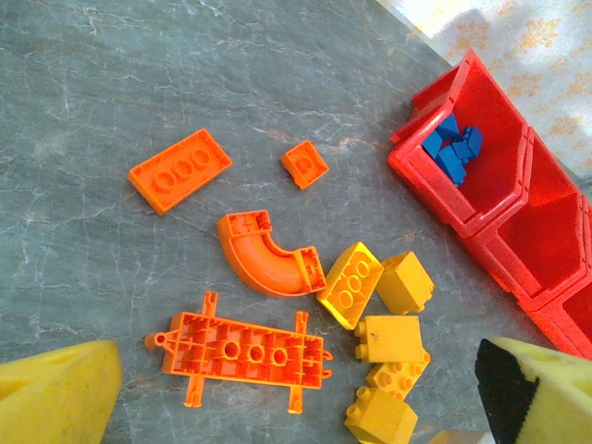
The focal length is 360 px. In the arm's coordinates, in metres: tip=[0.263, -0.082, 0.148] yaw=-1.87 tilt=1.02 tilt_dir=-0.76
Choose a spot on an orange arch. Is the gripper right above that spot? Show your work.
Orange arch: pixel (276, 272)
Where the gripper would land: (150, 371)
Offset right in the image ≈ 0.072 m
Offset up in the image ≈ 0.064 m
Image right, in the arm's axes = (cos(yaw), sin(yaw)) = (cos(-1.87), sin(-1.87)) = (-0.295, -0.956)
Image up, in the arm's axes = (-sin(yaw), cos(yaw)) = (0.956, -0.295)
Move = offset right × image right + offset up × image up = 0.072 × (-0.295, -0.956) + 0.064 × (0.956, -0.295) = (0.040, -0.088) m
Goal = tip + move = (0.263, -0.082) + (0.040, -0.088) = (0.303, -0.170) m
Length of the move = √(0.040² + (-0.088)²) = 0.097 m
Lined up (within 0.02 m)? 0.097 ≥ 0.02, so no
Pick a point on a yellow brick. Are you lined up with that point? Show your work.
Yellow brick: pixel (354, 275)
Where the gripper would land: (150, 371)
Offset right in the image ≈ 0.137 m
Offset up in the image ≈ 0.071 m
Image right, in the arm's axes = (cos(yaw), sin(yaw)) = (cos(-1.87), sin(-1.87)) = (-0.295, -0.956)
Image up, in the arm's axes = (-sin(yaw), cos(yaw)) = (0.956, -0.295)
Move = offset right × image right + offset up × image up = 0.137 × (-0.295, -0.956) + 0.071 × (0.956, -0.295) = (0.027, -0.152) m
Goal = tip + move = (0.263, -0.082) + (0.027, -0.152) = (0.290, -0.234) m
Length of the move = √(0.027² + (-0.152)²) = 0.154 m
Lined up (within 0.02 m)? 0.154 ≥ 0.02, so no
